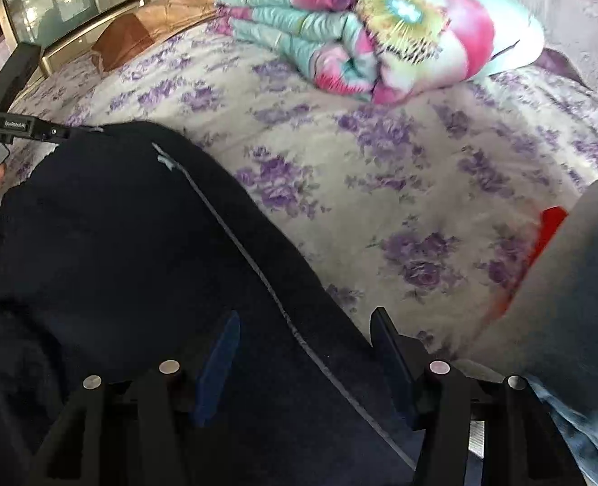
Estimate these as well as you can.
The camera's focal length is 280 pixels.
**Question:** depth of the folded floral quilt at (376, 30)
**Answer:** 163 mm.

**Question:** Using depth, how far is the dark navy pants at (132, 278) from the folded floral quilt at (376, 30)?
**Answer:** 242 mm.

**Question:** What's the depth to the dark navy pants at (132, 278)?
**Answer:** 134 mm.

